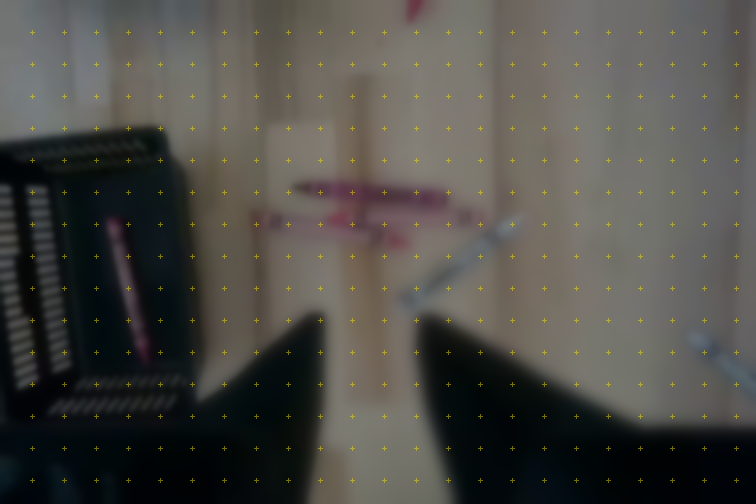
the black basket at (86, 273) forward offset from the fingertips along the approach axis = 17.0 centimetres
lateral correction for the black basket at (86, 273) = left 17.3 centimetres
